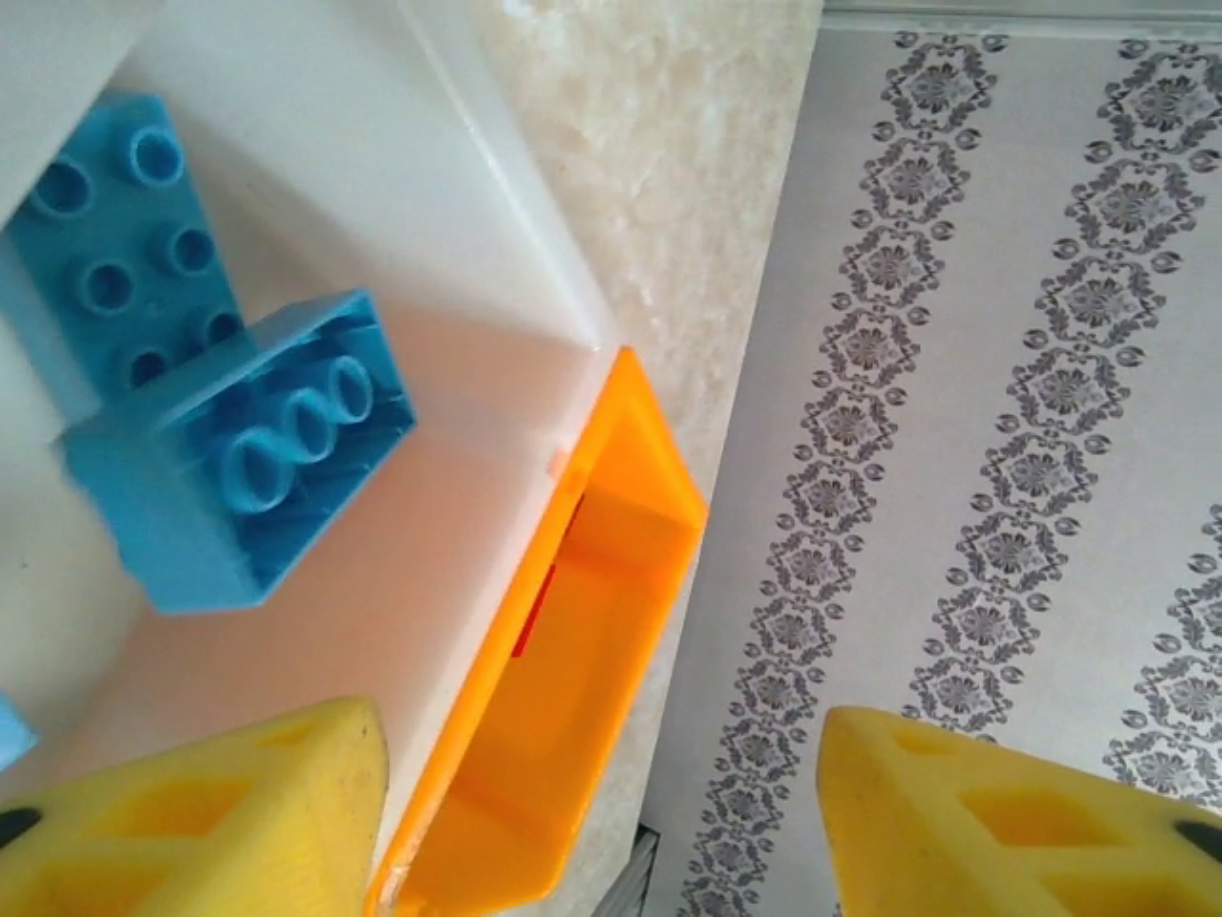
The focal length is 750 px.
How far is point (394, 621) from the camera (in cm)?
15.3
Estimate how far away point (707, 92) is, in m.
0.356
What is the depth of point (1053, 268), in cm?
49.2
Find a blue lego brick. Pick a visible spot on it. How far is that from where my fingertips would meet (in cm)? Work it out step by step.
Where the fingertips would meet: pixel (604, 739), depth ~ 9.4 cm
Blue lego brick: pixel (226, 463), depth ~ 11.3 cm
Ahead = object depth - fingertip depth = 11.3 - 9.4 = 1.9 cm
Right of the fingertips ~ -5.7 cm
Down from the fingertips ~ -3.4 cm
Total distance = sqrt(ahead**2 + right**2 + down**2) = sqrt(1.9**2 + (-5.7)**2 + (-3.4)**2) = 6.9 cm
